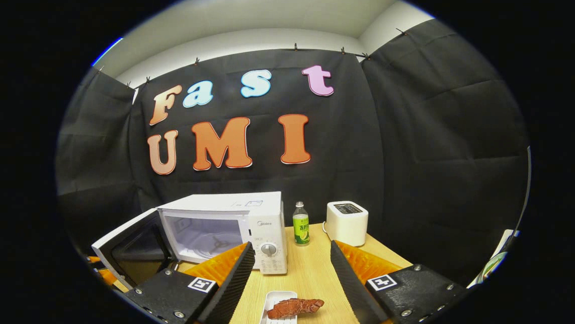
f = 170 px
I want to know how far the white toaster at pixel <347, 222> is from the camera. Answer in a sentence.
The depth is 18.8 inches.
how far between the white microwave at pixel <229, 213> and the spot at <409, 106>
Tell me briefly.
About 40.6 inches apart.
Can you tell if the spot at <327, 257> is closer to the camera than the green-labelled bottle at pixel <300, 231>? (Y/N)
Y
Determine the distance from the white toaster at pixel <347, 222> to the green-labelled bottle at pixel <300, 231>. Tell me briefly.
roughly 7.3 inches
Is the spot at <293, 199> more remote from the camera than the white microwave at pixel <229, 213>? (Y/N)
Y
The wooden table at pixel <314, 279> is it farther from camera than the spot at <409, 106>? (Y/N)
N
depth of the spot at <189, 67>
Answer in a sentence.
The camera is 33.9 inches from the spot at <189, 67>.
Please identify which of the spot at <241, 276> and the spot at <275, 286> is nearest the camera. Answer in a sentence.
The spot at <241, 276> is closer.
